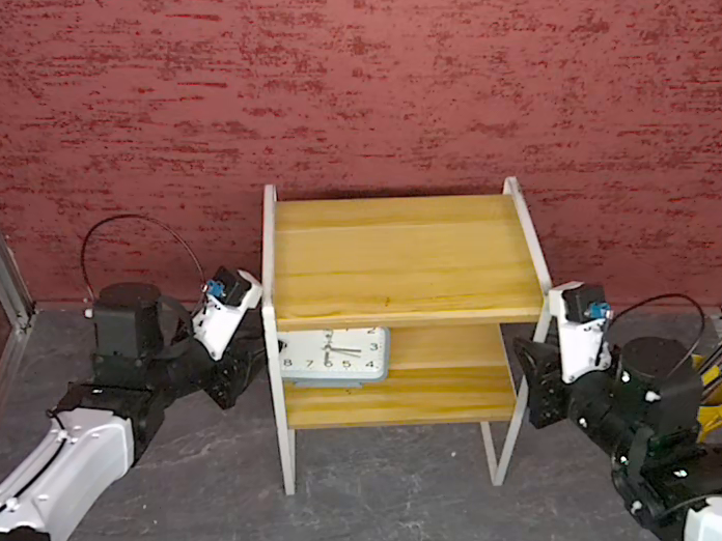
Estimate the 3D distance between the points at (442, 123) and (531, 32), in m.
0.156
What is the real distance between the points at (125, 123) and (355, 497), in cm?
59.1
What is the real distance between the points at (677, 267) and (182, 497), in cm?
85.4
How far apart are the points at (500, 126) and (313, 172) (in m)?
0.265
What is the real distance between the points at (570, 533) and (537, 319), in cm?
35.0
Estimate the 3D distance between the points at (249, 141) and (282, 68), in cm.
11.6
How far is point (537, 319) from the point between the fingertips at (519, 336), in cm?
5.3
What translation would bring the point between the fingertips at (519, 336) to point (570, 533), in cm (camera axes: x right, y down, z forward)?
10.3, 24.8, 16.0
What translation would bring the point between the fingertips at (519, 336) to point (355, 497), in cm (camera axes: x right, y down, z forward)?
-17.7, 20.8, 19.4
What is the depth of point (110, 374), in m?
0.712
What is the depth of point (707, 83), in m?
0.964
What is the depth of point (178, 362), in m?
0.768
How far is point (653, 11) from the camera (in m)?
0.894
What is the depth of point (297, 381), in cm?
92.2
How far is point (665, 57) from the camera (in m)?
0.939
